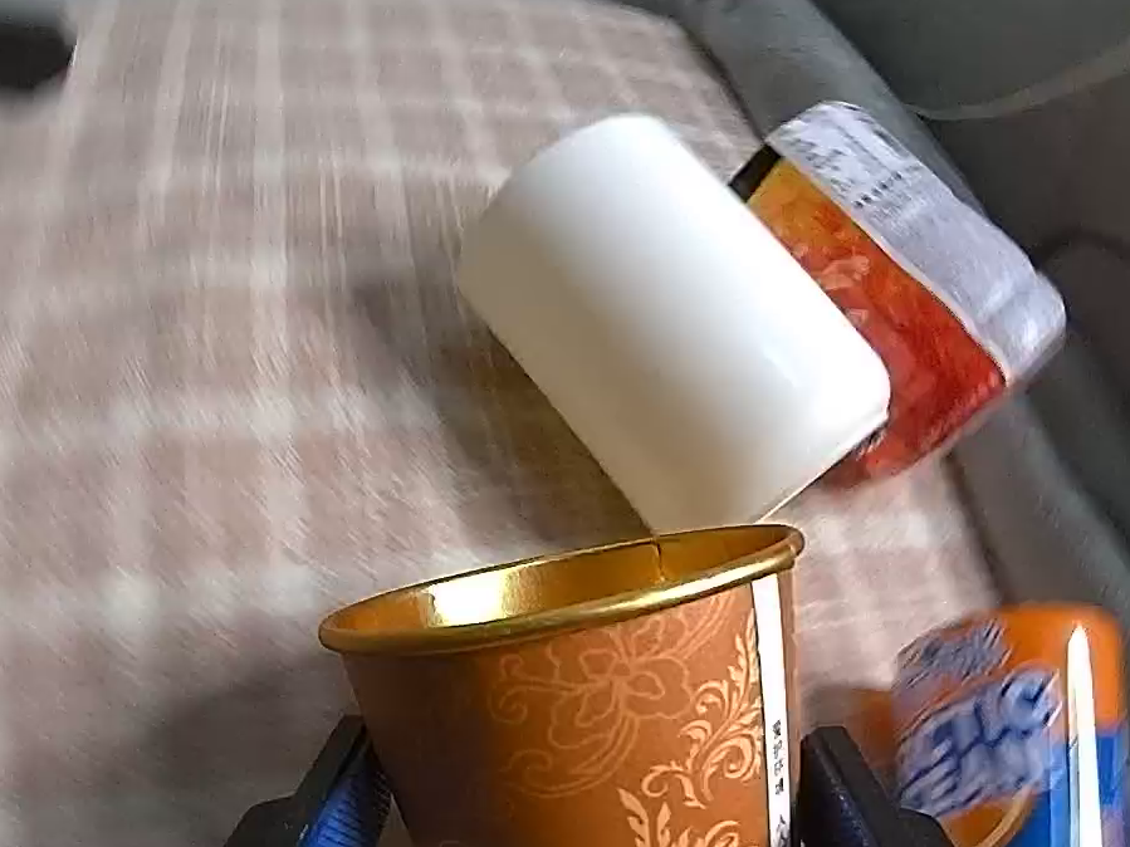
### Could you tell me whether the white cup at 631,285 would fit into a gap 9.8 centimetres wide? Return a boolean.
True

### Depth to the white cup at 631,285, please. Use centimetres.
14.3 centimetres

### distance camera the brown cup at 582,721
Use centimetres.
7.9 centimetres

